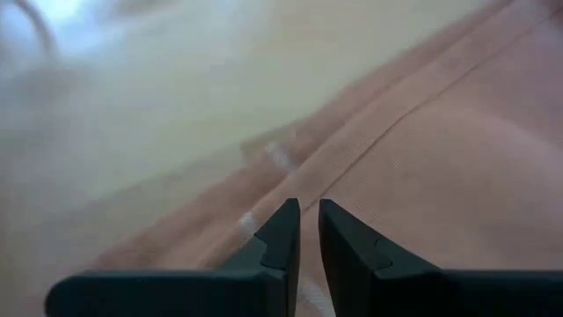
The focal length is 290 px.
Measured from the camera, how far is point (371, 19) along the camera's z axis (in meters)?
0.147

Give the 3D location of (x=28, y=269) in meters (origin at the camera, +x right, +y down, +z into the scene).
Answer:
(-0.121, 0.051, 0.134)

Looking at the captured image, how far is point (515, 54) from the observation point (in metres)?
0.137

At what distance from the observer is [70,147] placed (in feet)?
0.463

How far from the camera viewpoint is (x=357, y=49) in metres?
0.145

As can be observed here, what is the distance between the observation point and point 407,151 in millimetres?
132

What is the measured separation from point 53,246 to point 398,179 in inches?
6.53

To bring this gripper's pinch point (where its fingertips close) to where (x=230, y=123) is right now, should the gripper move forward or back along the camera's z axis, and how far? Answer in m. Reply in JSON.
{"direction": "forward", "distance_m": 0.031}

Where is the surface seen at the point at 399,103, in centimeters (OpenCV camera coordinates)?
(5.6, -2.8, 13.6)

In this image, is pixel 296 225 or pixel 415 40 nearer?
pixel 296 225

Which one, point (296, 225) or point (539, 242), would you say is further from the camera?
point (539, 242)

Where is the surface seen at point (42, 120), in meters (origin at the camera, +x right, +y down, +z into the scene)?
(-0.126, -0.021, 0.146)

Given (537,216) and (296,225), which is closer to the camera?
(296,225)

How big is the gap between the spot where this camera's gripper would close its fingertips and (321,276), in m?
0.031

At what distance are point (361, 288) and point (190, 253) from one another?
8.8 centimetres

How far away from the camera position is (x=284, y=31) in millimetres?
149

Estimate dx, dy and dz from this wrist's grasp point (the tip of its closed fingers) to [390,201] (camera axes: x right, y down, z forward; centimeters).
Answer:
(3.8, -0.1, 1.8)

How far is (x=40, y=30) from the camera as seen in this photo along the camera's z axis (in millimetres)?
157

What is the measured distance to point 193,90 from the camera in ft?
0.474

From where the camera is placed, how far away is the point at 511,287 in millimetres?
35

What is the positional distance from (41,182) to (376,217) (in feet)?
0.533

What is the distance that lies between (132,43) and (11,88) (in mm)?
69

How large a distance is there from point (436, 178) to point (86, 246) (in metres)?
0.166

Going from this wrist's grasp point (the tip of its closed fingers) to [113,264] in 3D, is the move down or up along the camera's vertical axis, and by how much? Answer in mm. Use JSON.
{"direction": "down", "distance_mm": 29}

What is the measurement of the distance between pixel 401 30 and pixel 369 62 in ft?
0.079
